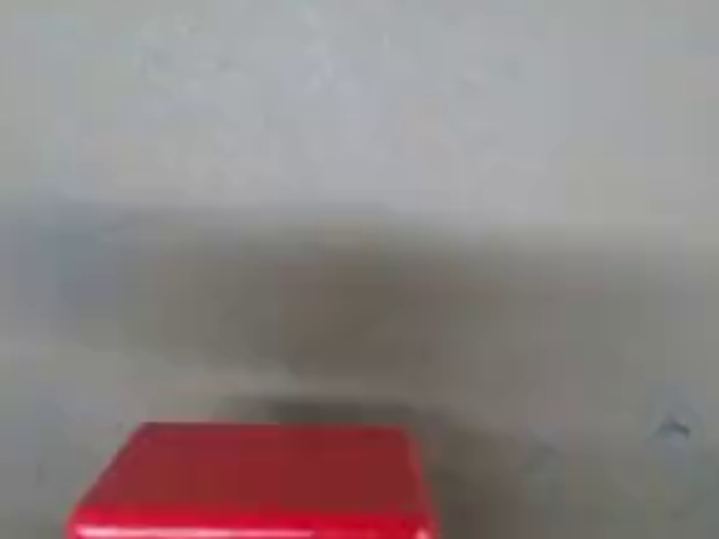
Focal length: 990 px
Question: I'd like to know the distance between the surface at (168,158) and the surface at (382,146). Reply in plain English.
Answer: Approximately 4.9 centimetres.

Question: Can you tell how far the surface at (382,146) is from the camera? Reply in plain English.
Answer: 22.4 centimetres from the camera.

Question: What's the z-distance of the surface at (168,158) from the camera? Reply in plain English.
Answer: The camera is 22.4 centimetres from the surface at (168,158).

